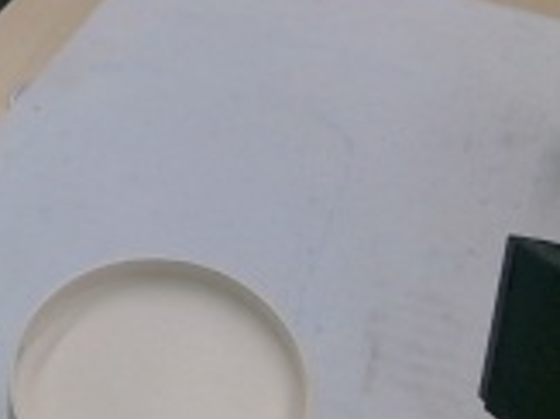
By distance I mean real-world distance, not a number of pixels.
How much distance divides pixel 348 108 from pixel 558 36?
199 millimetres

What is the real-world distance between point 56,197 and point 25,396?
29.0cm

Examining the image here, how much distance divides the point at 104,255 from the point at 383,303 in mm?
142

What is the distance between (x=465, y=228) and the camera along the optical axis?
0.441 m

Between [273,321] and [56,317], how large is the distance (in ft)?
0.135

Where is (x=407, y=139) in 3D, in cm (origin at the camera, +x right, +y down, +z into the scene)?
(7.4, -4.2, 48.9)

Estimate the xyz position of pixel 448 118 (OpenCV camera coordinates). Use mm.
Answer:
(103, -57, 511)

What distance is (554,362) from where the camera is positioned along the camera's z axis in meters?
0.097

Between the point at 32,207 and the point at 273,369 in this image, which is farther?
the point at 32,207

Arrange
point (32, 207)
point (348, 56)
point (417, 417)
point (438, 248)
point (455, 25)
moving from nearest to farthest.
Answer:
point (417, 417) < point (32, 207) < point (438, 248) < point (348, 56) < point (455, 25)

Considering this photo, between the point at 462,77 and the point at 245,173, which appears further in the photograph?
the point at 462,77

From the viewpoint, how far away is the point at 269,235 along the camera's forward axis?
0.409 metres

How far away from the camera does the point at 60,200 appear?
39.6cm

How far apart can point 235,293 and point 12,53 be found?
0.411 m

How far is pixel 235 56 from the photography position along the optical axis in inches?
20.40

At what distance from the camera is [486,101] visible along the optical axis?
0.531 metres

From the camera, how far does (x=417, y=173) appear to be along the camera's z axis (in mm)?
466

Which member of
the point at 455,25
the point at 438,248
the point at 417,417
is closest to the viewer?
the point at 417,417

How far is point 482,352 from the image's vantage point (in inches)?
15.05

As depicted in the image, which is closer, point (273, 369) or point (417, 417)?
point (273, 369)

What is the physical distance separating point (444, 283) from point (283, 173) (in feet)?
0.353

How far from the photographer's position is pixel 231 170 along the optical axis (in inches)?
17.30

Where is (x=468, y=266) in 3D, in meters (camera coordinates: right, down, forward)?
(0.096, 0.031, 0.421)
